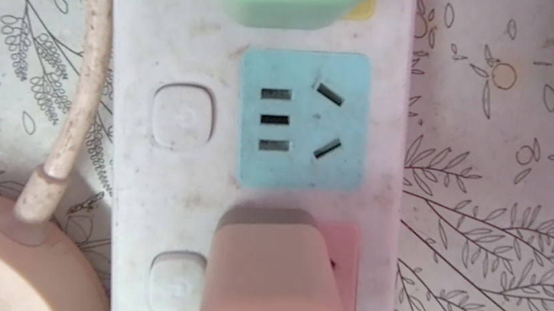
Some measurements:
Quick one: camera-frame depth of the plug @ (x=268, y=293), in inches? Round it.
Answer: 3 inches, roughly.
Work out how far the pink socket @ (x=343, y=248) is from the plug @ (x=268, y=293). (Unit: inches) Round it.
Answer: Best guess: 2 inches.
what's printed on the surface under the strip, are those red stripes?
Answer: No, it's a pattern of dark line-drawn leaves and branches on a pale background, not red stripes.
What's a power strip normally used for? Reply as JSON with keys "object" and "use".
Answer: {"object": "power strip", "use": "supplying mains power to several devices from one outlet"}
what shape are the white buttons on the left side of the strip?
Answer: rounded squares
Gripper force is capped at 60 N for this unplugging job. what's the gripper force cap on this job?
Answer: The gripper force cap is 60 N.
